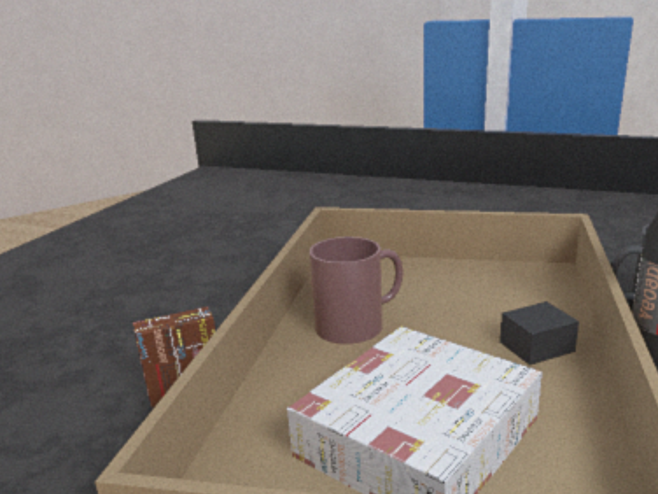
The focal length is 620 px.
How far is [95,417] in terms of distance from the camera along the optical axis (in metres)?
0.62

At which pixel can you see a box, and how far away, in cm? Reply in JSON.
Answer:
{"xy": [415, 421], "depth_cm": 48.8}

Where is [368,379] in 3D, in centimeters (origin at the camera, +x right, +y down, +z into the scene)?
(3.5, 11.8, 54.9)

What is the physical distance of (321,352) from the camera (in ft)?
2.29

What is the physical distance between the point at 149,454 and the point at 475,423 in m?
0.25

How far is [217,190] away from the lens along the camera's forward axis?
4.459ft

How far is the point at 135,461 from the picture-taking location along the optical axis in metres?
0.45

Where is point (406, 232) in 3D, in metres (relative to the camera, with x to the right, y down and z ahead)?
(0.118, -0.022, 0.932)

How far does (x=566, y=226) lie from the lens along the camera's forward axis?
87.3 centimetres

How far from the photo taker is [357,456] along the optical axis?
478mm

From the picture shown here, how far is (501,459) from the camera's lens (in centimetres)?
50.7

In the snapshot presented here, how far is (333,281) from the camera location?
2.254 ft

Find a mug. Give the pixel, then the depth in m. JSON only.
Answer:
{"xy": [350, 288], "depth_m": 0.687}
